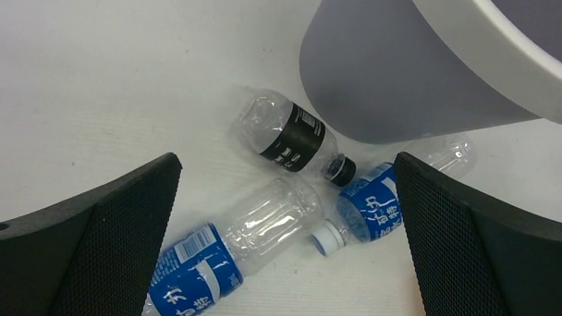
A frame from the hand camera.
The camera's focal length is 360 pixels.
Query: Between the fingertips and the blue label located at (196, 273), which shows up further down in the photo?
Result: the blue label located at (196, 273)
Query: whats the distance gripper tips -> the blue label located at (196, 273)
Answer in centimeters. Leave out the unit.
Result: 19.1
